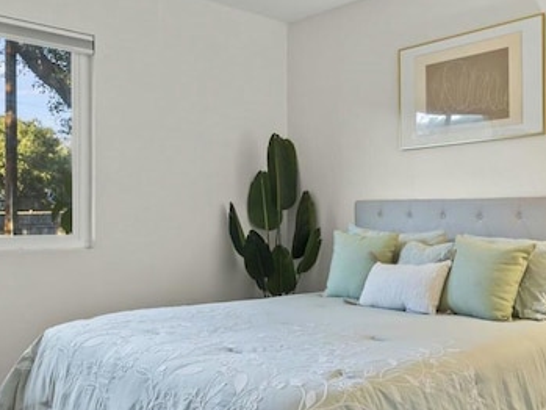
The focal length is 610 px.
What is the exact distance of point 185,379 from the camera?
1.78 metres

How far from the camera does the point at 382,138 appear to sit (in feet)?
13.4

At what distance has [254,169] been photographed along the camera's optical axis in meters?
4.63

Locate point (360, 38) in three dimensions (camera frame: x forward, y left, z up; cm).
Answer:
(426, -61, 115)

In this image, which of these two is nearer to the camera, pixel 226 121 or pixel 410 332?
pixel 410 332

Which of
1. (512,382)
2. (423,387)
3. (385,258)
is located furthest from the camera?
(385,258)

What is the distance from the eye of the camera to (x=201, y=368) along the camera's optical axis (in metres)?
1.82

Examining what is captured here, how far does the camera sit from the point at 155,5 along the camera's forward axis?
13.4 ft

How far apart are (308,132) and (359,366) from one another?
298 cm

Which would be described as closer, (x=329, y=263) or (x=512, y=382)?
(x=512, y=382)

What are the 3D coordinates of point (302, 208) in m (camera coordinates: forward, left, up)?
(4.49, -0.22, -0.03)

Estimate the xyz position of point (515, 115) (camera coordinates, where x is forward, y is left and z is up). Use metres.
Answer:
(3.36, -1.36, 0.50)

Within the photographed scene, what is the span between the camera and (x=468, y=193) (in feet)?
11.8

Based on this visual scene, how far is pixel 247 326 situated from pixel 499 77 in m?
2.07

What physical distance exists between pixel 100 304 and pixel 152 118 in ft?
4.07

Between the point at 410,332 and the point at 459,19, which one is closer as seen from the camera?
the point at 410,332

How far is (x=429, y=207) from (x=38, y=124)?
2.39m

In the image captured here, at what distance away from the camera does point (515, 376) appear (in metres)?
2.18

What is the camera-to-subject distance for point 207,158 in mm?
4338

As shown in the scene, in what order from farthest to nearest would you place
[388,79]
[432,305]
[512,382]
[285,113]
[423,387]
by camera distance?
[285,113]
[388,79]
[432,305]
[512,382]
[423,387]

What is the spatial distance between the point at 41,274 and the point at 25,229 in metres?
0.28

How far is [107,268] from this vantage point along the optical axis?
12.6 ft

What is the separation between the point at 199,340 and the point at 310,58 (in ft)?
9.78
